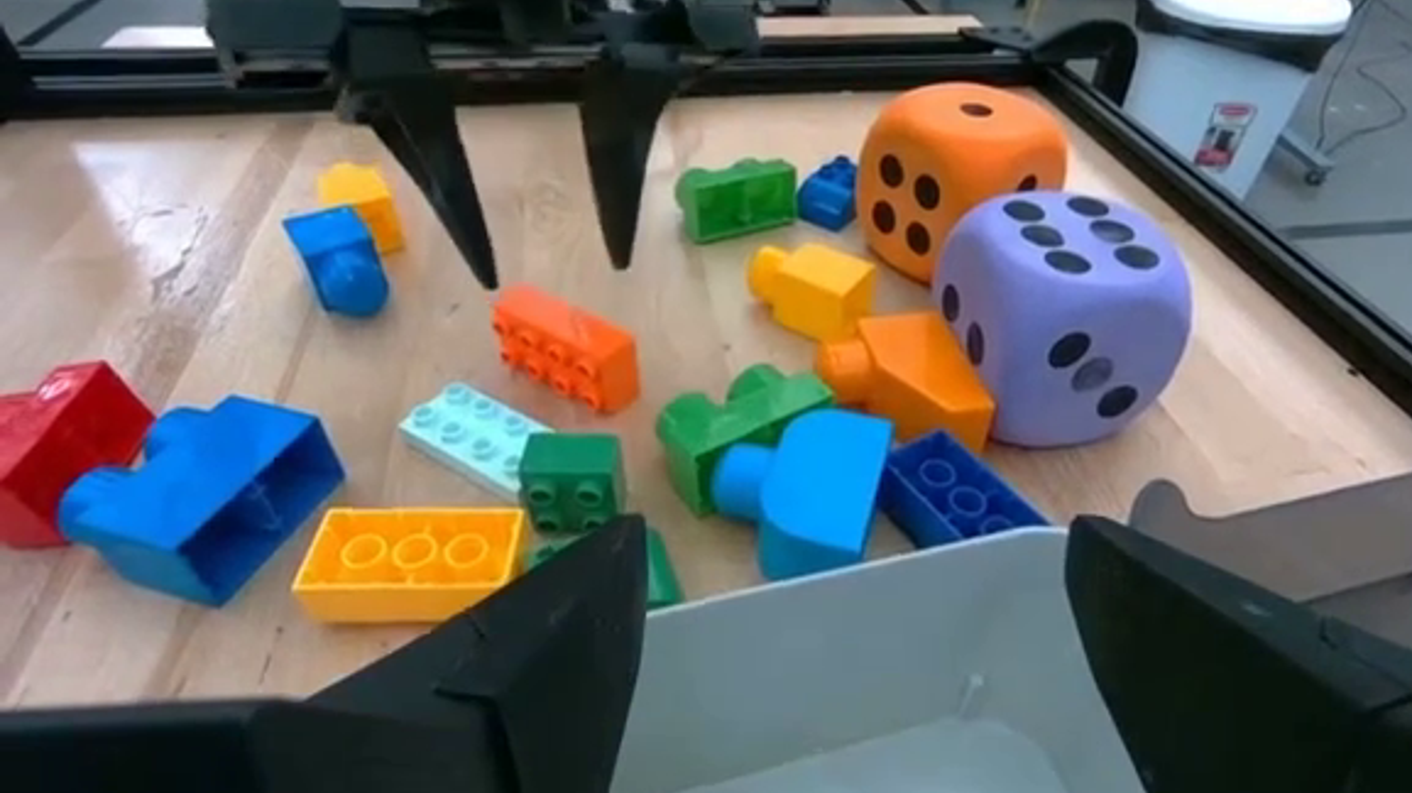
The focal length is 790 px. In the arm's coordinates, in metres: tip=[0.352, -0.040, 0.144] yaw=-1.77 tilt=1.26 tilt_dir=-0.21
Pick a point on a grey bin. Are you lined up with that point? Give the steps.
Grey bin: at (857, 706)
Where the gripper would land, going straight down: below the picture
Gap right in the picture ≈ 0.012 m
Gap up in the picture ≈ 0.046 m
Picture right, in the arm's axes = (cos(yaw), sin(yaw)) = (cos(-1.77), sin(-1.77)) = (-0.198, -0.980)
Picture up, in the arm's axes = (-sin(yaw), cos(yaw)) = (0.980, -0.198)
Move = gap right × picture right + gap up × picture up = 0.012 × (-0.198, -0.980) + 0.046 × (0.980, -0.198) = (0.043, -0.021) m
Goal = tip + move = (0.352, -0.040) + (0.043, -0.021) = (0.395, -0.061) m
Length of the move = √(0.043² + (-0.021)²) = 0.048 m
Lined up (within 0.02 m)? 0.048 ≥ 0.02, so no
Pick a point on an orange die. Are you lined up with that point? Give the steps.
Orange die: at (967, 174)
Where the gripper would land, going straight down: below the picture
Gap right in the picture ≈ 0.075 m
Gap up in the picture ≈ 0.279 m
Picture right, in the arm's axes = (cos(yaw), sin(yaw)) = (cos(-1.77), sin(-1.77)) = (-0.198, -0.980)
Picture up, in the arm's axes = (-sin(yaw), cos(yaw)) = (0.980, -0.198)
Move = gap right × picture right + gap up × picture up = 0.075 × (-0.198, -0.980) + 0.279 × (0.980, -0.198) = (0.259, -0.129) m
Goal = tip + move = (0.352, -0.040) + (0.259, -0.129) = (0.611, -0.169) m
Length of the move = √(0.259² + (-0.129)²) = 0.289 m
Lined up (within 0.02 m)? 0.289 ≥ 0.02, so no
